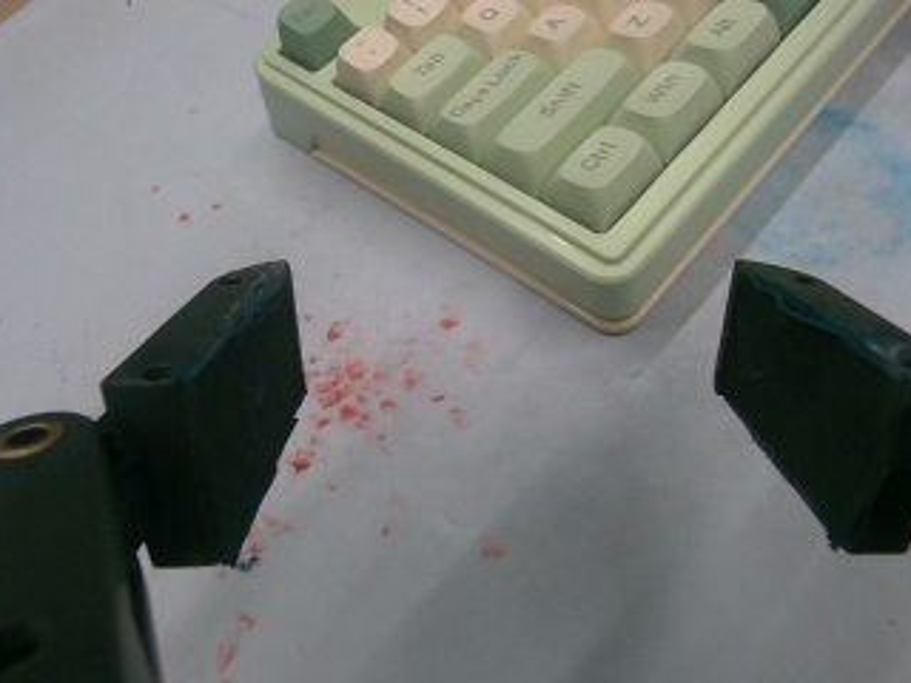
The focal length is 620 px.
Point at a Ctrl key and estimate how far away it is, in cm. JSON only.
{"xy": [604, 175], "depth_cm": 13.1}
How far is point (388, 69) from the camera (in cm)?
16.4
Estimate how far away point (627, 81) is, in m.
0.146
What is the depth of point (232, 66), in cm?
24.6
